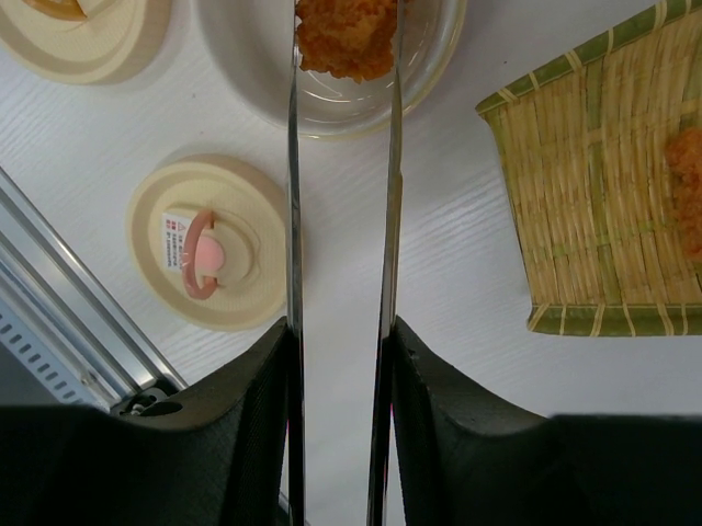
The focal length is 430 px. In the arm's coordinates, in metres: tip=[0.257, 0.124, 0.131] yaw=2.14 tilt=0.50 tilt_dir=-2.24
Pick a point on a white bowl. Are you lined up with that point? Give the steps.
White bowl: at (247, 33)
Spot straight below the gripper: (377, 222)
Error right in the image ≈ -0.062 m
Error up in the image ≈ 0.098 m
Image right, in the arm's axes = (cos(yaw), sin(yaw)) = (cos(2.14), sin(2.14)) = (-0.539, 0.842)
Image up, in the arm's axes = (-sin(yaw), cos(yaw)) = (-0.842, -0.539)
Move = error right × image right + error up × image up = -0.062 × (-0.539, 0.842) + 0.098 × (-0.842, -0.539) = (-0.049, -0.105) m
New position = tip + move = (0.257, 0.124) + (-0.049, -0.105) = (0.208, 0.019) m
Length of the move = √((-0.049)² + (-0.105)²) = 0.116 m
Lined up (within 0.02 m)? 0.116 ≥ 0.02, so no
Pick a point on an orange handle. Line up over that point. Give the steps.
Orange handle: at (203, 221)
Spot straight below the gripper: (377, 222)
Error right in the image ≈ -0.100 m
Error up in the image ≈ 0.001 m
Image right, in the arm's axes = (cos(yaw), sin(yaw)) = (cos(2.14), sin(2.14)) = (-0.539, 0.842)
Image up, in the arm's axes = (-sin(yaw), cos(yaw)) = (-0.842, -0.539)
Move = error right × image right + error up × image up = -0.100 × (-0.539, 0.842) + 0.001 × (-0.842, -0.539) = (0.053, -0.085) m
New position = tip + move = (0.257, 0.124) + (0.053, -0.085) = (0.310, 0.039) m
Length of the move = √(0.053² + (-0.085)²) = 0.100 m
Lined up before moving (within 0.02 m)? 0.100 ≥ 0.02, so no
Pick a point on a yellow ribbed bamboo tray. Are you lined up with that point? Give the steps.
Yellow ribbed bamboo tray: at (584, 126)
Spot straight below the gripper: (377, 222)
Error right in the image ≈ 0.097 m
Error up in the image ≈ 0.060 m
Image right, in the arm's axes = (cos(yaw), sin(yaw)) = (cos(2.14), sin(2.14)) = (-0.539, 0.842)
Image up, in the arm's axes = (-sin(yaw), cos(yaw)) = (-0.842, -0.539)
Move = error right × image right + error up × image up = 0.097 × (-0.539, 0.842) + 0.060 × (-0.842, -0.539) = (-0.103, 0.049) m
New position = tip + move = (0.257, 0.124) + (-0.103, 0.049) = (0.154, 0.173) m
Length of the move = √((-0.103)² + 0.049²) = 0.114 m
Lined up (within 0.02 m)? 0.114 ≥ 0.02, so no
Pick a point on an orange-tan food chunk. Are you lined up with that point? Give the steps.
Orange-tan food chunk: at (683, 152)
Spot straight below the gripper: (377, 222)
Error right in the image ≈ 0.139 m
Error up in the image ≈ 0.051 m
Image right, in the arm's axes = (cos(yaw), sin(yaw)) = (cos(2.14), sin(2.14)) = (-0.539, 0.842)
Image up, in the arm's axes = (-sin(yaw), cos(yaw)) = (-0.842, -0.539)
Move = error right × image right + error up × image up = 0.139 × (-0.539, 0.842) + 0.051 × (-0.842, -0.539) = (-0.118, 0.090) m
New position = tip + move = (0.257, 0.124) + (-0.118, 0.090) = (0.139, 0.214) m
Length of the move = √((-0.118)² + 0.090²) = 0.148 m
Lined up (within 0.02 m)? 0.148 ≥ 0.02, so no
